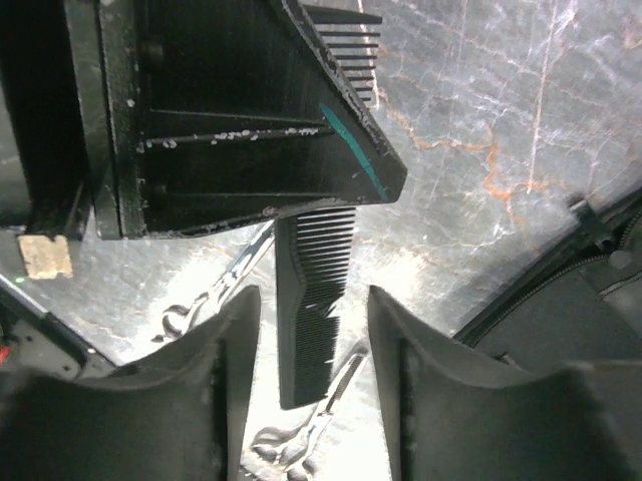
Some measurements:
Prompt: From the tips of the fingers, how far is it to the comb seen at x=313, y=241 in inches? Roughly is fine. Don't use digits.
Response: One inch

